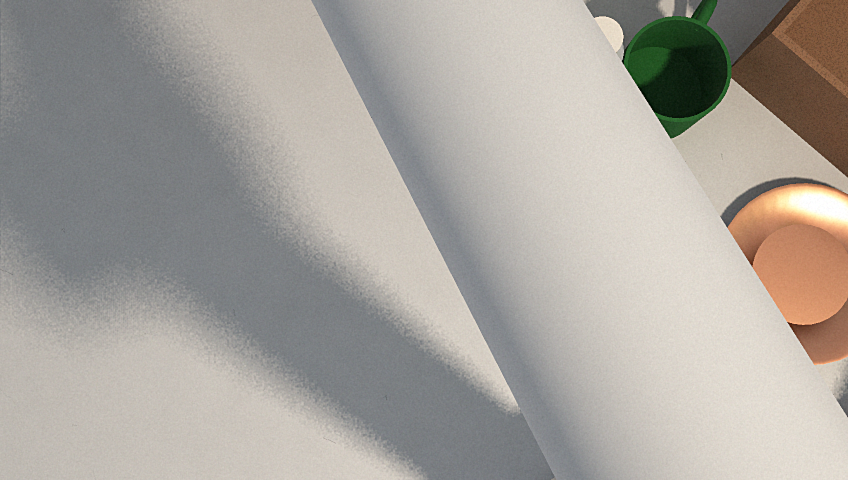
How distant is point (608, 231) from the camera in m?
0.28

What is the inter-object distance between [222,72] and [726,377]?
70.9 cm

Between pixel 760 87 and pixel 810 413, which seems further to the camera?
pixel 760 87

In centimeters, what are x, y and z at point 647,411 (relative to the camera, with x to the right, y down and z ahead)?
(5.5, 4.2, 26.4)

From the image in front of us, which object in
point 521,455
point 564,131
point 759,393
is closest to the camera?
point 759,393

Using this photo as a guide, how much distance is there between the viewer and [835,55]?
905mm

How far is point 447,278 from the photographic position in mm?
891

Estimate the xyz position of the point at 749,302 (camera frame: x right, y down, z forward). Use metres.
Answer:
(0.084, 0.016, 0.278)

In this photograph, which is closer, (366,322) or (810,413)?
(810,413)

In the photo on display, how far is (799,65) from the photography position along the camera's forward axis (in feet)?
2.61

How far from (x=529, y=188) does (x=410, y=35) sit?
0.06 meters

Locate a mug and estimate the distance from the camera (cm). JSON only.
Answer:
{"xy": [680, 67], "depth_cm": 90.3}

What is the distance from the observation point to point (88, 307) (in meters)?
0.89

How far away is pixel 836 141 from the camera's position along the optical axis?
857 mm

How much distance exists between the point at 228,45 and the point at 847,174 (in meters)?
0.53

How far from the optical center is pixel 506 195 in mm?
291

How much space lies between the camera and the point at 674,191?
28.9 centimetres

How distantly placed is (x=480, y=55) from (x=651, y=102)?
0.63m
